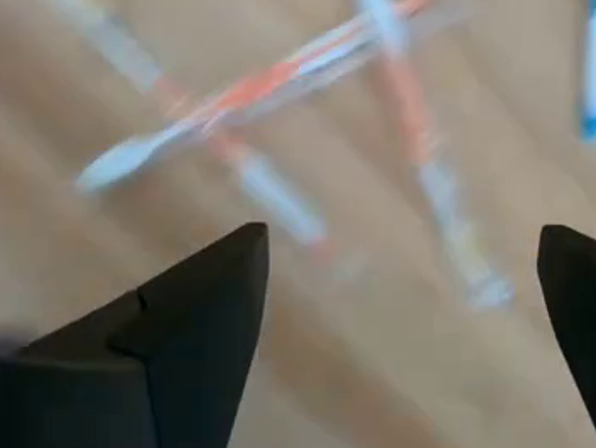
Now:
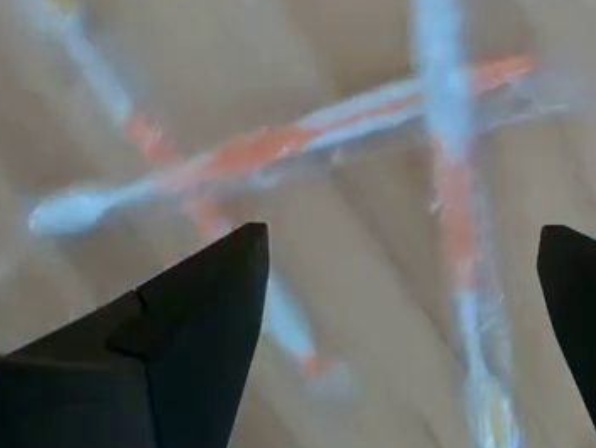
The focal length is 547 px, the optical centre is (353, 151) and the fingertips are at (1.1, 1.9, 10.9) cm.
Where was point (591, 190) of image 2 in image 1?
[492, 68]
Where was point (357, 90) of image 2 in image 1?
[322, 30]
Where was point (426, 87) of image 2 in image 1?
[370, 17]
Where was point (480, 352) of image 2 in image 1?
[451, 209]
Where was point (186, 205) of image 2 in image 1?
[210, 135]
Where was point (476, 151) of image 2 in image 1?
[413, 54]
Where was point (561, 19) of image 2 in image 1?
out of view
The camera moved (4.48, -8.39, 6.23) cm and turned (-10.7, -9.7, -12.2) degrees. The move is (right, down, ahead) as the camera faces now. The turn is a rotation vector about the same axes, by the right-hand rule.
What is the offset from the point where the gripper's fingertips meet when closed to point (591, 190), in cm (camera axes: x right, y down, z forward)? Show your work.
Match in image 1: (492, 68)
Lens distortion: small
Without the rotation = (492, 68) rotated by (10.7, 9.7, 12.2) degrees = (632, -3)
Disparity in y = -3 - 190 = -193 px
Pixels from centre = -3 - 151 = -154 px
Depth = (focal length * move down - pixels from centre * move ahead) / disparity = (547 * (-8.39) - (-154) * 6.23) / (-193) = (-4589.33 - (-959.42)) / (-193) = -3629.91 / (-193) = 18.8 cm
Right of the camera = (x - centre x) * depth / focal length = (591 - 353) * 18.8 / 547 = 8.2 cm
Down from the camera = (y - centre y) * depth / focal length = (190 - 151) * 18.8 / 547 = 1.3 cm
Offset = (right, down, depth) - fingertips = (8.2, 1.3, 18.8) - (1.1, 1.9, 10.9) = (7.1, -0.6, 7.9) cm
Between the fingers? no
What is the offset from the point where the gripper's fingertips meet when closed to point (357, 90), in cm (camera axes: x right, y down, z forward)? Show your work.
Match in image 1: (322, 30)
Lens distortion: small
Without the rotation = (322, 30) rotated by (10.7, 9.7, 12.2) degrees = (455, -78)
Disparity in y = -78 - 90 = -168 px
Pixels from centre = -78 - 151 = -229 px
Depth = (focal length * move down - pixels from centre * move ahead) / disparity = (547 * (-8.39) - (-229) * 6.23) / (-168) = (-4589.33 - (-1426.67)) / (-168) = -3162.66 / (-168) = 18.8 cm
Right of the camera = (x - centre x) * depth / focal length = (357 - 353) * 18.8 / 547 = 0.1 cm
Down from the camera = (y - centre y) * depth / focal length = (90 - 151) * 18.8 / 547 = -2.1 cm
Offset = (right, down, depth) - fingertips = (0.1, -2.1, 18.8) - (1.1, 1.9, 10.9) = (-1.0, -4.0, 7.9) cm
Between the fingers? no
